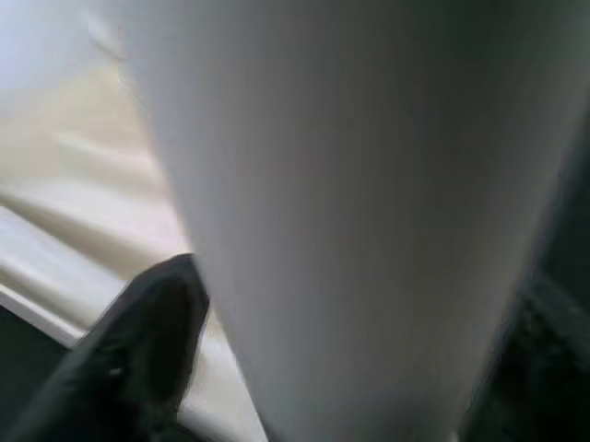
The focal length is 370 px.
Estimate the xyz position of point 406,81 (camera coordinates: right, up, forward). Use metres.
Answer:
(0.022, 0.029, 0.077)

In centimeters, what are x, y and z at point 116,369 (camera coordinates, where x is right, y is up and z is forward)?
(-2.9, -2.4, 6.0)

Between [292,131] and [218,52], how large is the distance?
0.091 feet

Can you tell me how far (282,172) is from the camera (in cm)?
8.0

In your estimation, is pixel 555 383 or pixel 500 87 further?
pixel 500 87

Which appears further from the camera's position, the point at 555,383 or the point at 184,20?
the point at 184,20

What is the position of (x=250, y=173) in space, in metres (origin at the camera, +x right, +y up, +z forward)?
(-0.011, 0.011, 0.085)

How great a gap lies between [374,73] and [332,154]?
0.060 feet

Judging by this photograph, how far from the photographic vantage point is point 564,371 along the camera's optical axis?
0.06 m

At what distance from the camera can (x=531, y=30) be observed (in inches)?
3.72

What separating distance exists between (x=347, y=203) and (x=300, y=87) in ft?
0.08

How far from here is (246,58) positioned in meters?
0.08

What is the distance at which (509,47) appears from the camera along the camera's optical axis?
0.295ft

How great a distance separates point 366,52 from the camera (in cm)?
7.6

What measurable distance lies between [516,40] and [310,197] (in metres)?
0.06

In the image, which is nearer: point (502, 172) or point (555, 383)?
point (555, 383)

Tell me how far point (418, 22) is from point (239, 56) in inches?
1.50

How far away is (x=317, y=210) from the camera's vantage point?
79mm

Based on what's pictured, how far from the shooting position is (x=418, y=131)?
7.9cm

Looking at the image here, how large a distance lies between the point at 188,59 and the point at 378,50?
0.166ft

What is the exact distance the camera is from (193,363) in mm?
85
